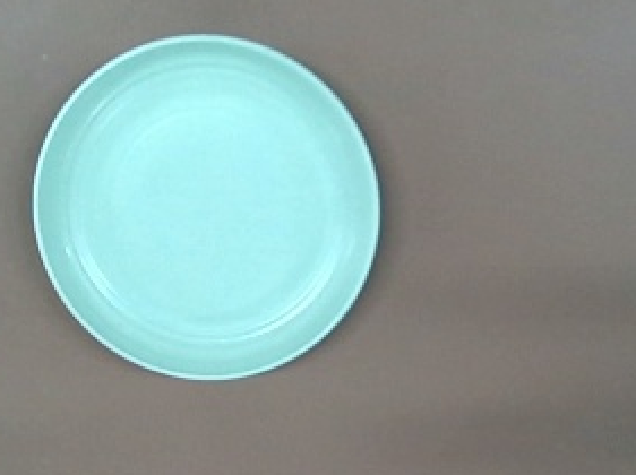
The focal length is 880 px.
Tell me how wide the green plate is. Answer in millimetres. Digits only.
Answer:
199
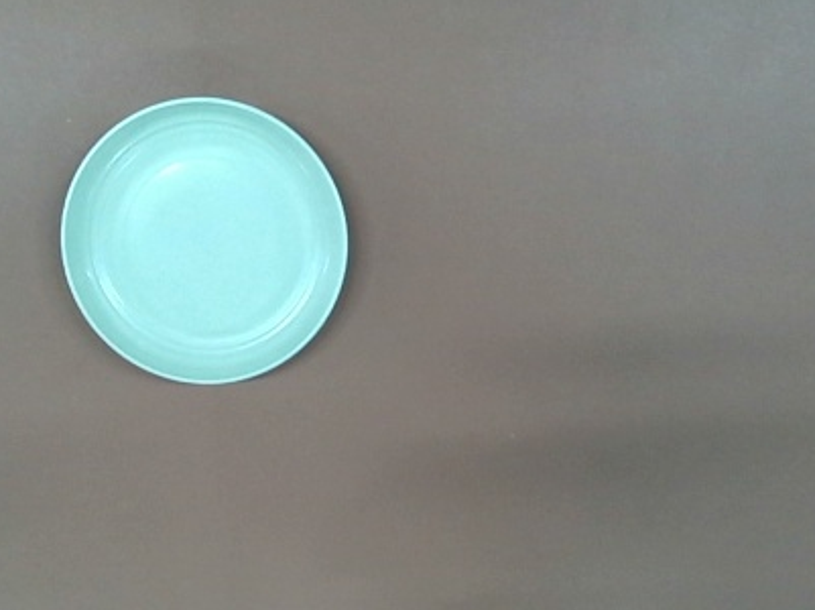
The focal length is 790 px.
Tell me how wide the pale green plate is. Answer in millimetres. Digits only.
Answer:
201
